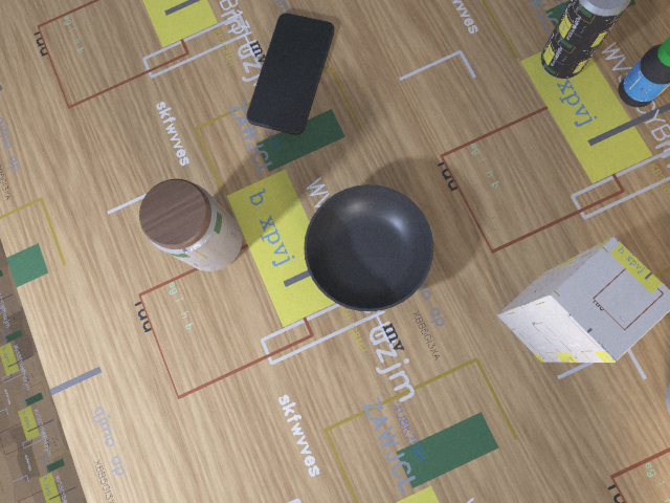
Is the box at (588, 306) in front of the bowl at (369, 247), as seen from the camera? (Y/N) Y
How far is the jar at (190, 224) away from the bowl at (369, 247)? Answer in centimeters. Approx. 21.5 centimetres
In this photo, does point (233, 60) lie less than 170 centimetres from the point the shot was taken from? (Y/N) Y
